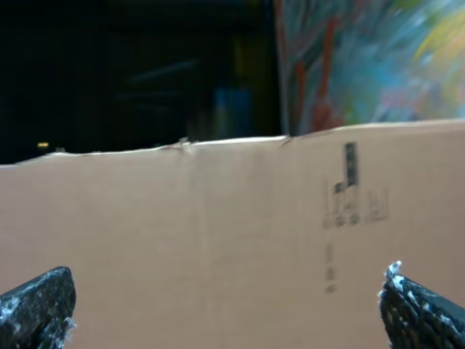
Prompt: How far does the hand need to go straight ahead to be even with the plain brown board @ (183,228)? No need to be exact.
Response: Measured along the approach axis, the fingertips are short of the plain brown board @ (183,228) by 28 cm.

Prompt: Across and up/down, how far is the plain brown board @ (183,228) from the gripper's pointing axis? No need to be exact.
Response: Aligning the claw with the plain brown board @ (183,228) in the gripper's frame takes 7 cm left and 18 cm down.

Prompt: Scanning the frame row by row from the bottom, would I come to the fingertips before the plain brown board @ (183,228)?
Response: Yes.

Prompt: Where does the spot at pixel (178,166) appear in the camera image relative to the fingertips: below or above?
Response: In the camera image, the spot at pixel (178,166) is above the fingertips.

